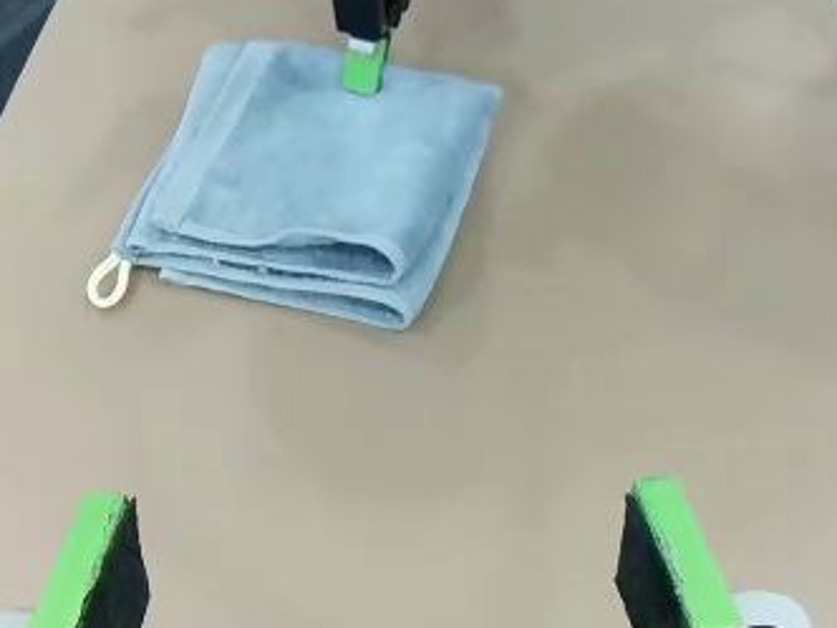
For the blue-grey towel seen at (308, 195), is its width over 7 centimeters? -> Yes
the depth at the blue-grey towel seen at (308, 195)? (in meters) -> 0.522 meters
